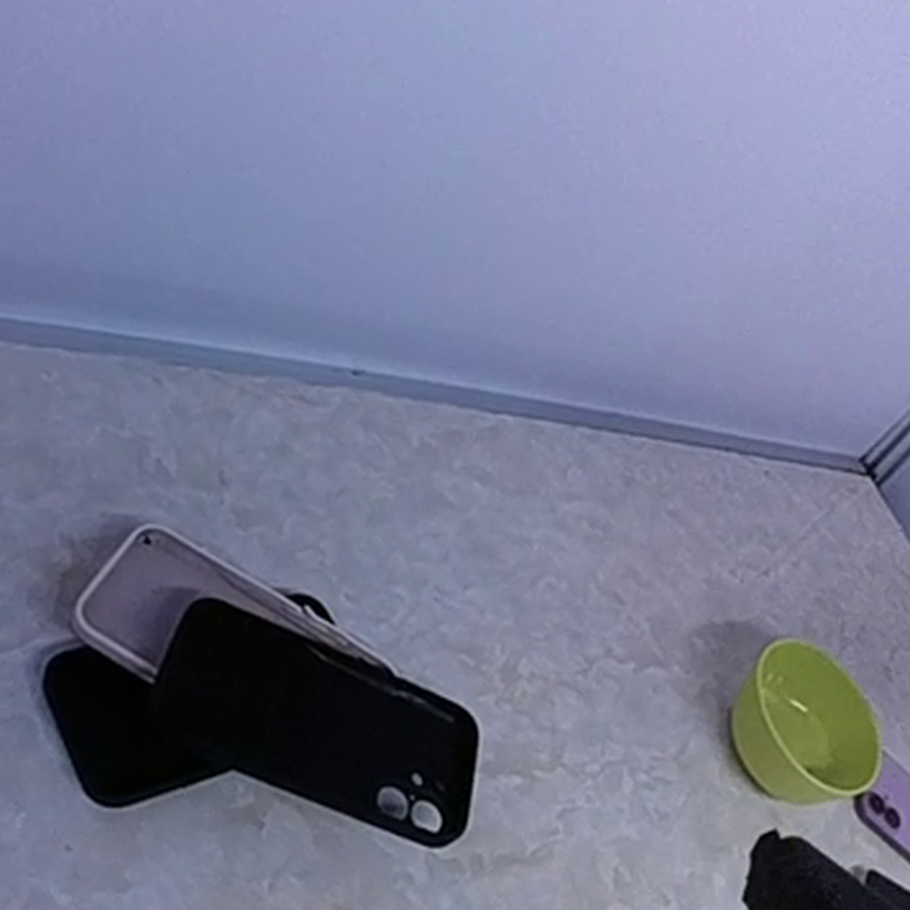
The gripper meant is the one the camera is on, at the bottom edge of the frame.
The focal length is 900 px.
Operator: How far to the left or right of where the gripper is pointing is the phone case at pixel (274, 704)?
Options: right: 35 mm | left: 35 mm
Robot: left: 35 mm
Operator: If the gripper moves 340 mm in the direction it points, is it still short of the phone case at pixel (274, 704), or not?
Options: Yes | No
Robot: No
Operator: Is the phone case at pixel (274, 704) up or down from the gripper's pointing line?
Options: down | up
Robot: down
